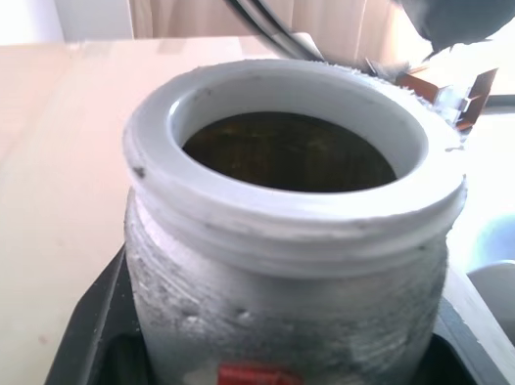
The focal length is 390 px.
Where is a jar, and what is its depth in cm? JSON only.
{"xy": [342, 268], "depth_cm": 5.1}
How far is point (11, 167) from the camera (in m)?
0.34
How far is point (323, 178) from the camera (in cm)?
7.0
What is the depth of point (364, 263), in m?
0.05
